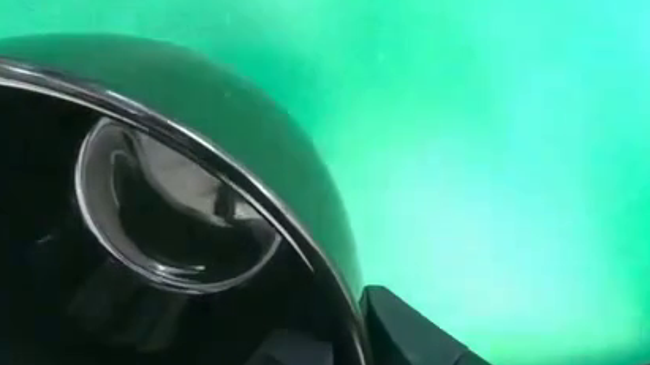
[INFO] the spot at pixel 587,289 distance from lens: 22.1cm
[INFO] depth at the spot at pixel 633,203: 20.9cm
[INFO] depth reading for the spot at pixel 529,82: 20.1cm
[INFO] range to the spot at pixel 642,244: 21.4cm
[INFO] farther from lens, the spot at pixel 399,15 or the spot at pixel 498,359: the spot at pixel 498,359
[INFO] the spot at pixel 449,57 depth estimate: 20.1cm
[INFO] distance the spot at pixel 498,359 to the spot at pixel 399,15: 15.6cm
